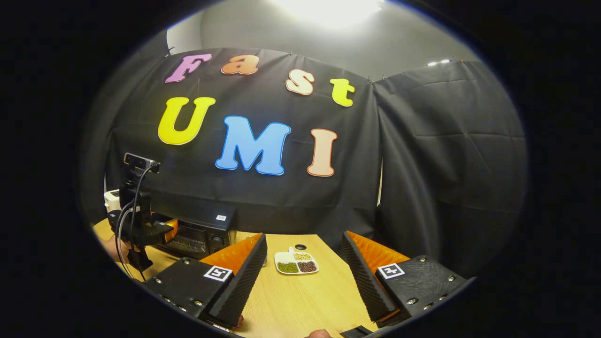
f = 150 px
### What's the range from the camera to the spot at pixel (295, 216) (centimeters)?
Close to 75.5 cm.

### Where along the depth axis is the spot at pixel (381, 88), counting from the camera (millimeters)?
The depth is 888 mm.

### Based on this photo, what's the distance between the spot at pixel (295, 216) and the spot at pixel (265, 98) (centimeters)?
roughly 72.9 cm

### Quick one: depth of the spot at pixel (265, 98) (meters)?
The camera is 0.694 m from the spot at pixel (265, 98).

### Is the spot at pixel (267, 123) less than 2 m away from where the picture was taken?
Yes

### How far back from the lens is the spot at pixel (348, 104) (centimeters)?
Looks like 86.4 cm.

